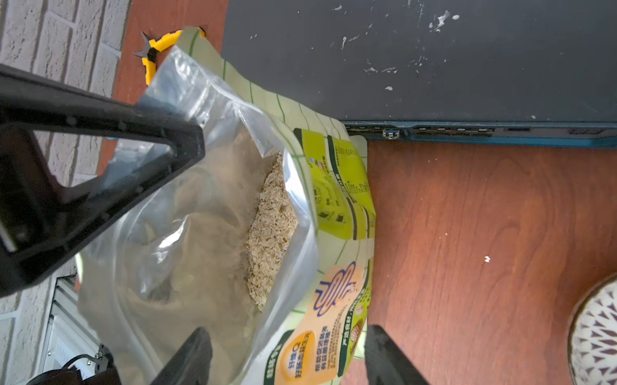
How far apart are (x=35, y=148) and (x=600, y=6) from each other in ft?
1.057

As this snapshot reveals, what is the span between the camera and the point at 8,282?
8.3cm

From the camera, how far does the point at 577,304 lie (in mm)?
210

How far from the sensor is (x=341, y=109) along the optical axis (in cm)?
26.0

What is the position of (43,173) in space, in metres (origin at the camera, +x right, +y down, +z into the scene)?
(-0.095, -0.006, 0.089)

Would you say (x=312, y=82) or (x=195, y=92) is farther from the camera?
(x=312, y=82)

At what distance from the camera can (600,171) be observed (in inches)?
8.42

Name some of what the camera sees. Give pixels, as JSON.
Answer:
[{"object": "oats", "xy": [272, 224]}]

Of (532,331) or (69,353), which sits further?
(69,353)

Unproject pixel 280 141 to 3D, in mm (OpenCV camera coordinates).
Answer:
(-12, -20, 112)

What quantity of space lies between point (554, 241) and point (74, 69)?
2.540 feet

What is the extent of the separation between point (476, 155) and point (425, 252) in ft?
0.301

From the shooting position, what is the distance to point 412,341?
0.823 feet

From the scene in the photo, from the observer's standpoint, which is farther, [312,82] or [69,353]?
[69,353]

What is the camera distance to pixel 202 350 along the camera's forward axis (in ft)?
0.245

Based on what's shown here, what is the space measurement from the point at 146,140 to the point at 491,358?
28.4cm

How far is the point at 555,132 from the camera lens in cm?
20.2

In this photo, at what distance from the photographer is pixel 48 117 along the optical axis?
0.263 ft
